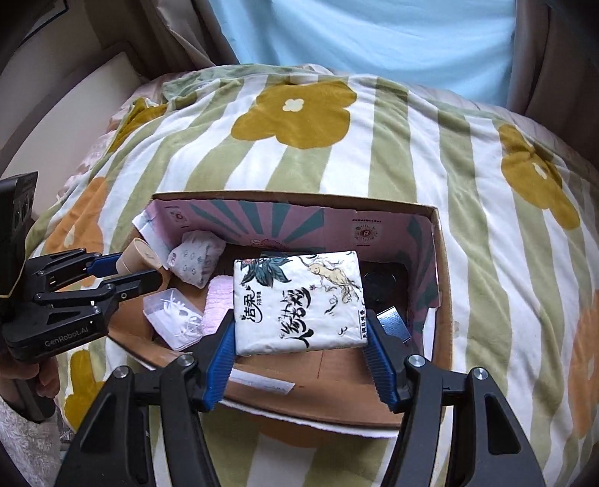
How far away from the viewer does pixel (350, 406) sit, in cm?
12cm
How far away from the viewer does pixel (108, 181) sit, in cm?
34cm
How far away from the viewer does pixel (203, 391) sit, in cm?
6cm
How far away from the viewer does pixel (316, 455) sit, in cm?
17cm
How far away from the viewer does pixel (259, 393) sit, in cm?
13cm
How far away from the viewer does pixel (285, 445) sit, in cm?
18cm
